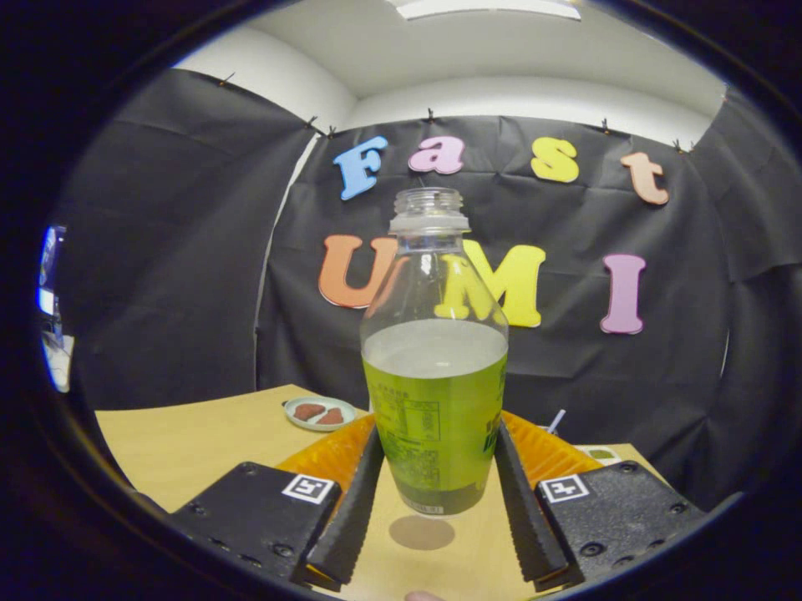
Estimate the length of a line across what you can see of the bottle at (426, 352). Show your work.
True size ~ 5.7 cm
Edges: (362, 352), (506, 352)
Size in the image = 506 - 362 = 144 px
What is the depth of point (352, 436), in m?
0.11
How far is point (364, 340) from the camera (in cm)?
10.4
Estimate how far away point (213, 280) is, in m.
0.77
